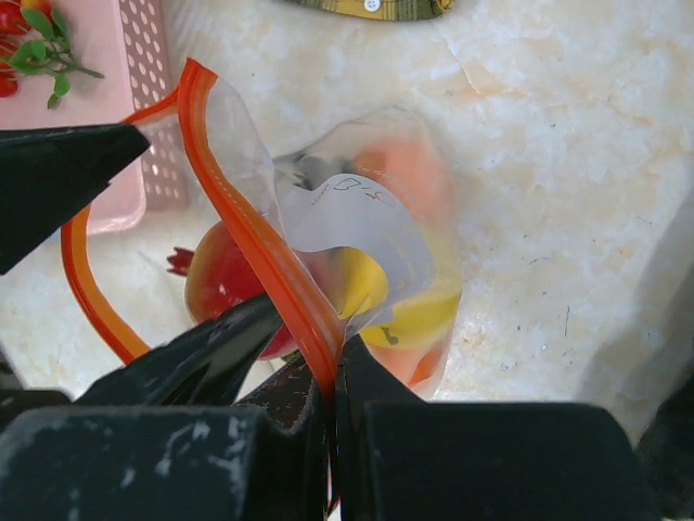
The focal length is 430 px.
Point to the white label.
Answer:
(347,217)

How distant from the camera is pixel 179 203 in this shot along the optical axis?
350 millimetres

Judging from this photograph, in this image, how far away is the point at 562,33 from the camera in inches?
13.02

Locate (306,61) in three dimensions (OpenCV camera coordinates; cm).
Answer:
(-3.4, -16.8, 35.1)

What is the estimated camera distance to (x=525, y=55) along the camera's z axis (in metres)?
0.34

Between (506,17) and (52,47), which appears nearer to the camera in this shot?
(506,17)

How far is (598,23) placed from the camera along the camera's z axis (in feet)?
1.07

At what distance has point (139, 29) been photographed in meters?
0.31

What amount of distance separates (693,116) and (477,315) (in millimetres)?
226

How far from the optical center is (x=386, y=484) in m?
0.03

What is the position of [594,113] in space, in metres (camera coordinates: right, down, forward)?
(0.196, -0.119, 0.333)

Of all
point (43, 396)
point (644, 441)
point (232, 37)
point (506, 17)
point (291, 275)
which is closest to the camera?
point (291, 275)

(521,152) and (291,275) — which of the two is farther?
(521,152)

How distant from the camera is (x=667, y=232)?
0.33 m

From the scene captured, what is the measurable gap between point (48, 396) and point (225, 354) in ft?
0.23

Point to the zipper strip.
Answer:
(233, 185)

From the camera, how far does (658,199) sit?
333 mm

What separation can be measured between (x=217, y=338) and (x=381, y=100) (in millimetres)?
289

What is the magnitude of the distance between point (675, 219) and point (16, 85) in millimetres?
567
